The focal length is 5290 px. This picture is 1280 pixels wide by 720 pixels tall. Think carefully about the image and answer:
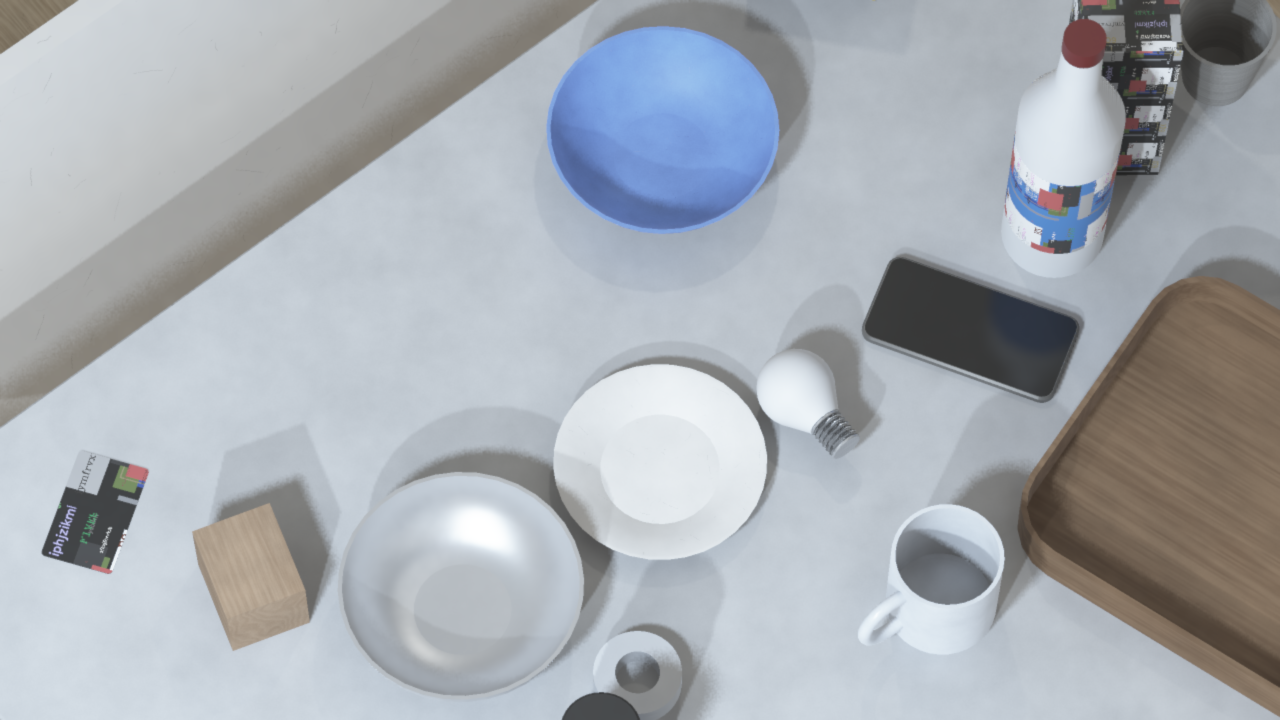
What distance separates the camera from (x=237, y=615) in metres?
3.72

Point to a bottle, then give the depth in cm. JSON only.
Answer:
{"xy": [1064, 160], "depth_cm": 373.0}

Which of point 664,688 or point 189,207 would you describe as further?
point 189,207

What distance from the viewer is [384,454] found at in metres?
3.84

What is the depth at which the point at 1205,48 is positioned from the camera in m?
3.98

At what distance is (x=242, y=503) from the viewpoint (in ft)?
12.54

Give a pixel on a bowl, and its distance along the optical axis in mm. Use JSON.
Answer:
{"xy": [662, 129], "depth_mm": 3946}

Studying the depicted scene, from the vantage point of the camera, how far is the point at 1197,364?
386.7cm

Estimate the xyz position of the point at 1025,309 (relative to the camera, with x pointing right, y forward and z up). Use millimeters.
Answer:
(283, 3880, 37)

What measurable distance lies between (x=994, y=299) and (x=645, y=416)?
0.895ft

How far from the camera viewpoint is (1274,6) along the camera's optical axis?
4974 millimetres

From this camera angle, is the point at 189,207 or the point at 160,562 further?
the point at 189,207

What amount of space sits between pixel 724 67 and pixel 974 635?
483 millimetres

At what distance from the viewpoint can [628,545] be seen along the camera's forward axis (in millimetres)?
3791

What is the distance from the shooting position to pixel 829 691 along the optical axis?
12.340 ft

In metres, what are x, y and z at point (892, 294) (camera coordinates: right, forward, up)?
(0.185, 3.884, 0.048)

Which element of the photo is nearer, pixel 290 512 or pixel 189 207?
pixel 290 512

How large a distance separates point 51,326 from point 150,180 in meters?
0.16

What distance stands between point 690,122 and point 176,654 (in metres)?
0.56
